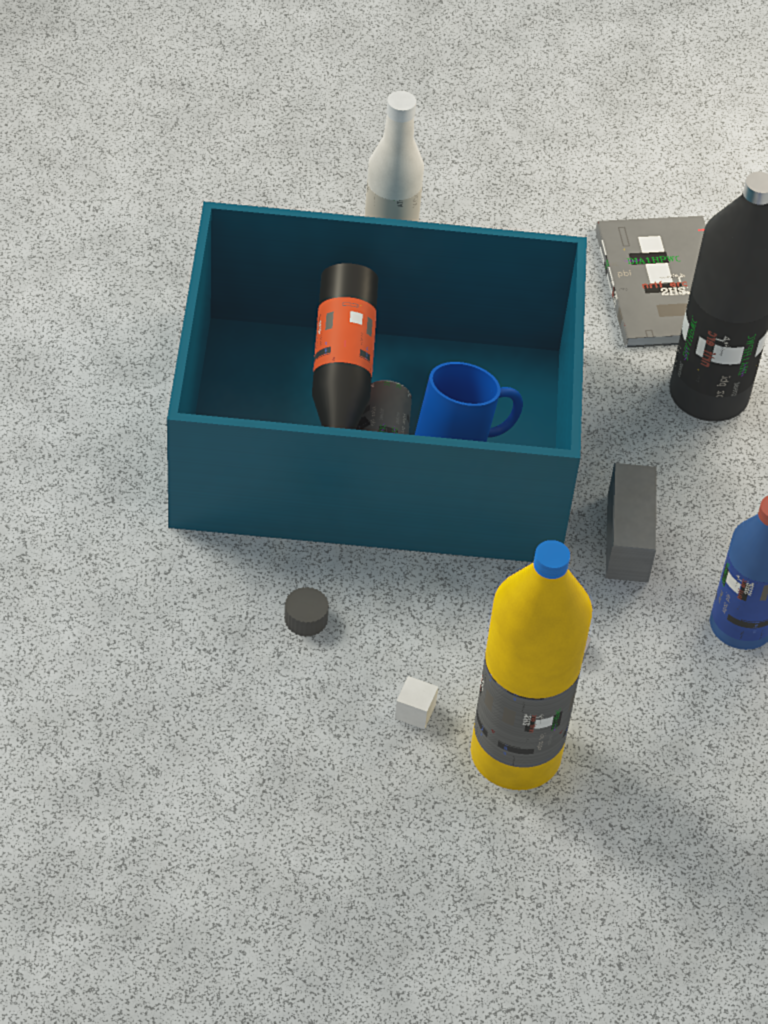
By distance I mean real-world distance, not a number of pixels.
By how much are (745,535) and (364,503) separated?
14.90 inches

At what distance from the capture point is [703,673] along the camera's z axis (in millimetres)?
2436

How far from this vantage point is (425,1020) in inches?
86.00

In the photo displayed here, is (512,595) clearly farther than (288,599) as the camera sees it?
No

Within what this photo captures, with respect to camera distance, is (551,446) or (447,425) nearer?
(447,425)

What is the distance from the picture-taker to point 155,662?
7.892ft

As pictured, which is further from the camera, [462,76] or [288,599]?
[462,76]

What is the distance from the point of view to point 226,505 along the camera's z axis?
247.3cm

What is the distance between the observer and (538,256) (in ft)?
8.46

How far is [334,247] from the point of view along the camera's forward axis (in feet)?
8.49

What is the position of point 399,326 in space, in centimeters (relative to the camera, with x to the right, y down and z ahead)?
(1.7, -20.1, 267.6)

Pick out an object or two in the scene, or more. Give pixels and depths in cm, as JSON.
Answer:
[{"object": "cap", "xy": [306, 611], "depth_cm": 242.5}, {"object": "cube", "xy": [416, 702], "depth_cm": 235.7}]

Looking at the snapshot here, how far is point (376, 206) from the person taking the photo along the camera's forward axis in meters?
2.67

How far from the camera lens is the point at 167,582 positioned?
8.092 ft

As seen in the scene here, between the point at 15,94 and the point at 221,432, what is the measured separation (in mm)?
710

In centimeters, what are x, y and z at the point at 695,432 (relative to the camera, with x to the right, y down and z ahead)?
(33.2, -8.5, 263.1)

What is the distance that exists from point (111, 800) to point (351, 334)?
1.787ft

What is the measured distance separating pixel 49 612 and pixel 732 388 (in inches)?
29.63
